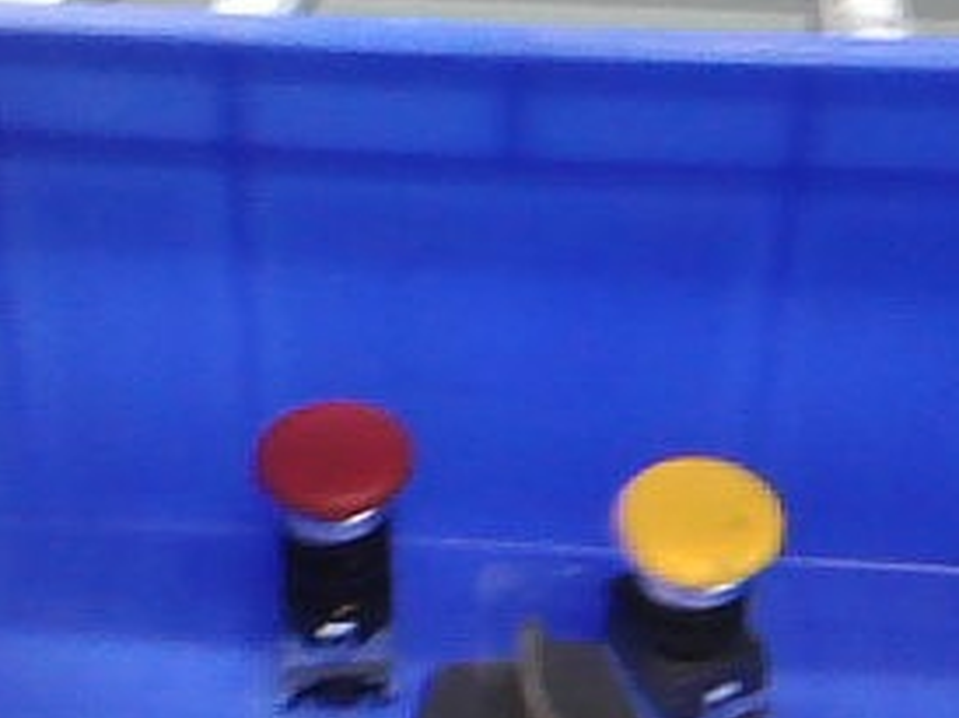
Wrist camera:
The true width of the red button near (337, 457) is 3.6 centimetres.
